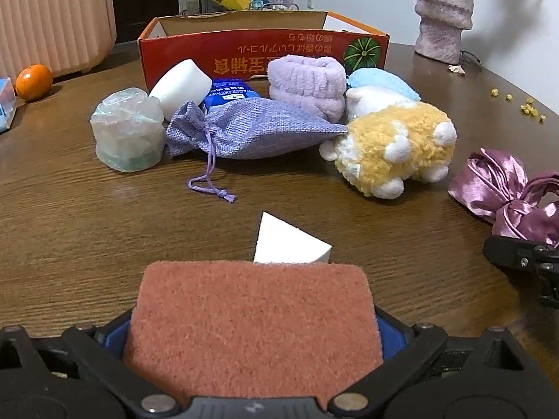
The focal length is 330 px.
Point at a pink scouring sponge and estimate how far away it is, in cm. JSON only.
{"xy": [253, 328], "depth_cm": 11.4}
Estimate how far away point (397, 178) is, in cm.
20.8
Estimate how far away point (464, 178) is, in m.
0.21
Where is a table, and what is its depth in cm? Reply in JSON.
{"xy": [37, 240], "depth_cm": 19.4}
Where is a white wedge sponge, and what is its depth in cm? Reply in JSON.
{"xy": [290, 244], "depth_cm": 16.6}
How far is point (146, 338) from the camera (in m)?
0.11
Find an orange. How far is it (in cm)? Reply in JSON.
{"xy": [33, 81], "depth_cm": 38.0}
